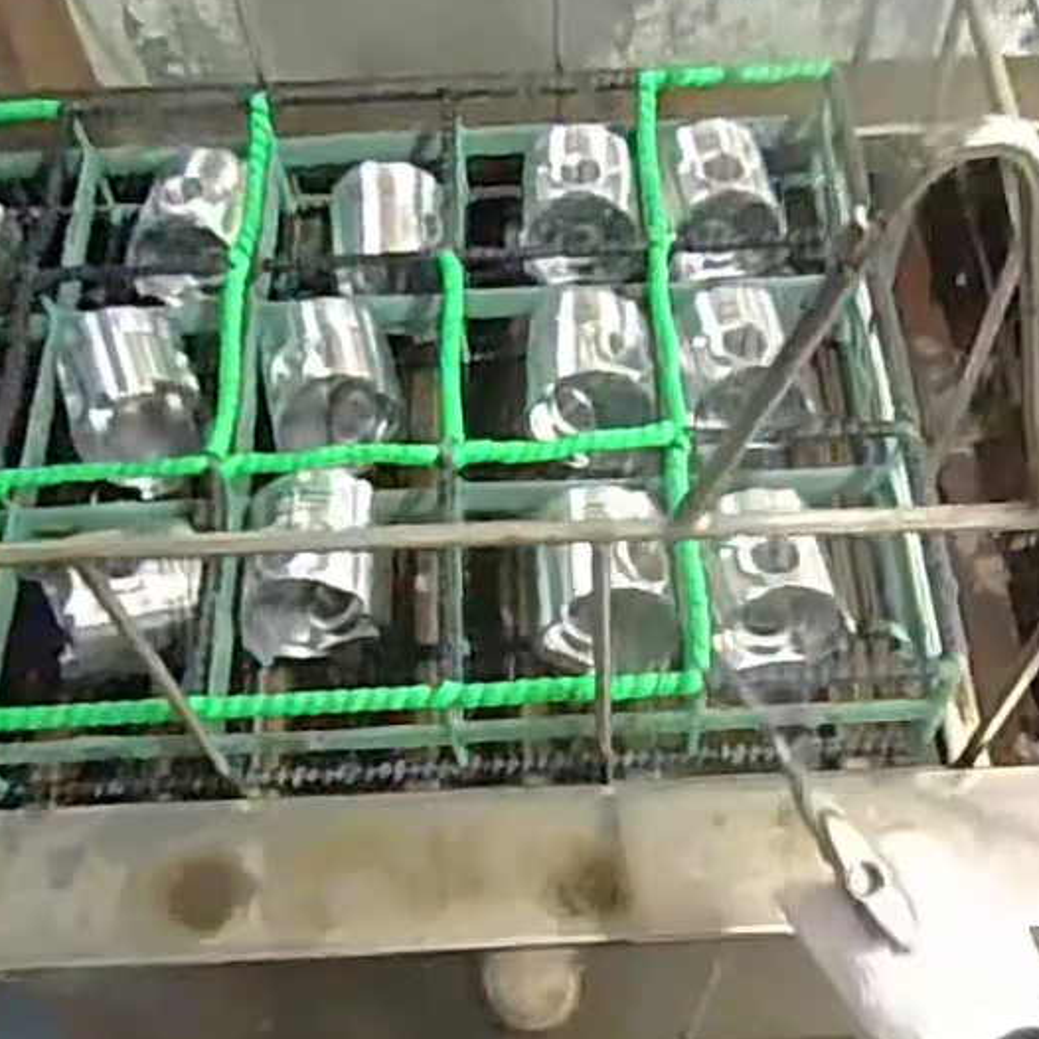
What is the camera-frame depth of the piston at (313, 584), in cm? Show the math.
Opposite edges: (311, 469), (310, 663)
Actual size across the line of sight ≈ 11.3 cm
Apparent size = √((311 - 310)² + (663 - 469)²) = 194 px
Focal length ≈ 1230 px
Depth = focal length · actual size / apparent size = 1230 · 11.3 / 194 = 71.6 cm
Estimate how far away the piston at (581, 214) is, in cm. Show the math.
Opposite edges: (581, 123), (581, 281)
Actual size across the line of sight ≈ 11.0 cm
Apparent size = 281 - 123 = 158 px
Depth = focal length · actual size / apparent size = 1230 · 11.0 / 158 = 85.6 cm
